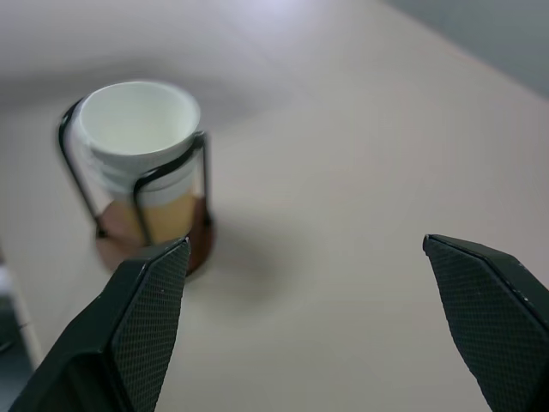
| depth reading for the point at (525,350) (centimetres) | 6.4 |
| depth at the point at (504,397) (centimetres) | 6.9 |
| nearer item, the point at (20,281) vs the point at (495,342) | point at (495,342) |
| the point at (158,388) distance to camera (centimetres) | 7.5 |
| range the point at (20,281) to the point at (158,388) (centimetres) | 26.4 |
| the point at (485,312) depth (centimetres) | 7.6 |
